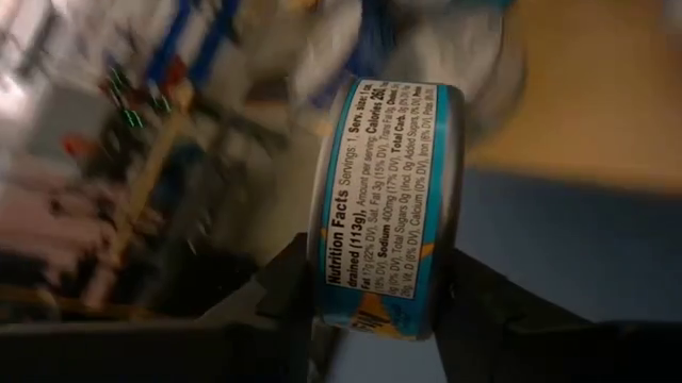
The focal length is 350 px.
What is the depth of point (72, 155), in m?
3.00
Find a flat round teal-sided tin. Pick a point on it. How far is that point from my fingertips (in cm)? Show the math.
Where the fingertips would meet: at (375, 254), depth ≈ 11.0 cm
Flat round teal-sided tin: at (389, 202), depth ≈ 7.7 cm
Forward = object depth - fingertip depth = 7.7 - 11.0 = -3.3 cm
Right of the fingertips ≈ 0.0 cm
Down from the fingertips ≈ -1.7 cm
Total distance = √(forward² + right² + down²) = √((-3.3)² + 0.0² + (-1.7)²) = 3.7 cm
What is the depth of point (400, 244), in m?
0.08
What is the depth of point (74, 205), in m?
2.94
